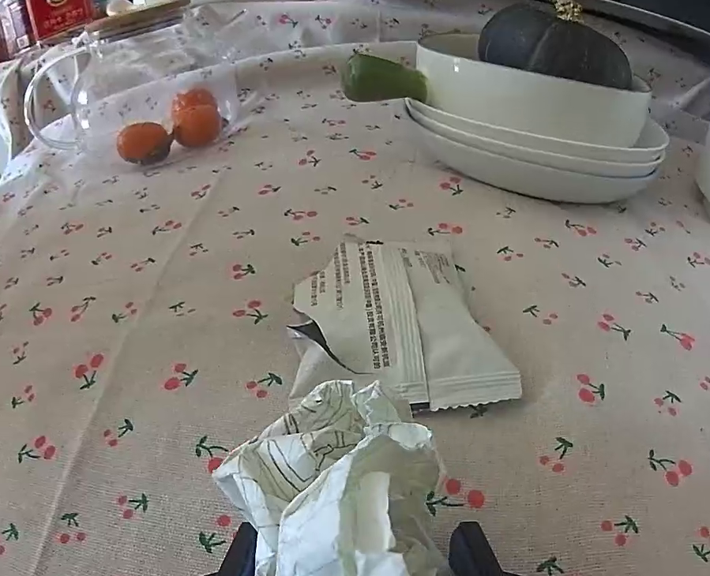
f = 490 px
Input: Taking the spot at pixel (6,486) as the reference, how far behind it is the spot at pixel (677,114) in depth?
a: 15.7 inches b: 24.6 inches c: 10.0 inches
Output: c
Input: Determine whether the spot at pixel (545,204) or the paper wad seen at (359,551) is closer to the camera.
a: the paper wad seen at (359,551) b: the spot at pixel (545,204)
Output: a
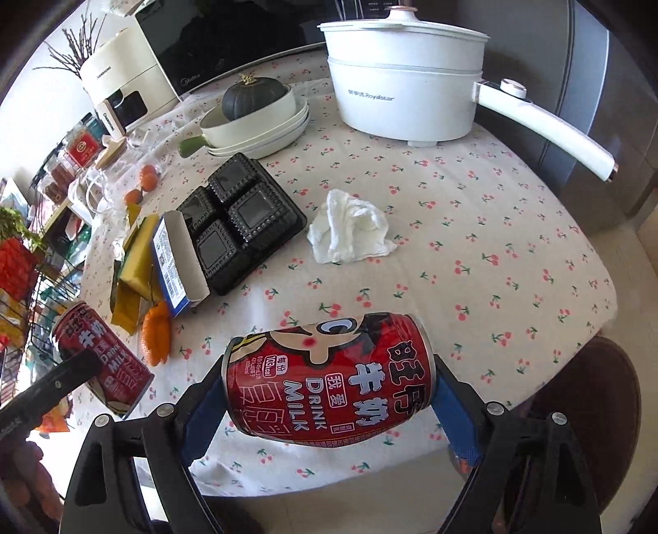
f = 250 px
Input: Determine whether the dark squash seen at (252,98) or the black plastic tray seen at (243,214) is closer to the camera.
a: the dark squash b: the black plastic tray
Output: b
